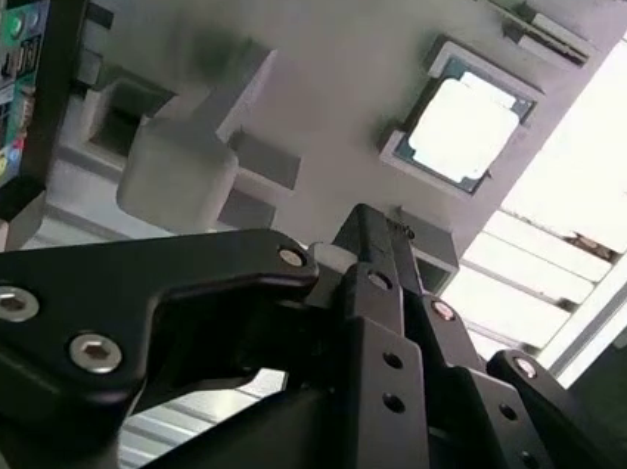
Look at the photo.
| camera range to the cpu at column 463, row 127 | 28.4 cm |
| camera range to the holder at column 306, row 53 | 28.8 cm |
| camera range to the point at column 3, row 129 | 28.0 cm |
| camera range to the point at column 465, row 313 | 36.1 cm |
| camera range to the point at column 437, row 34 | 27.9 cm |
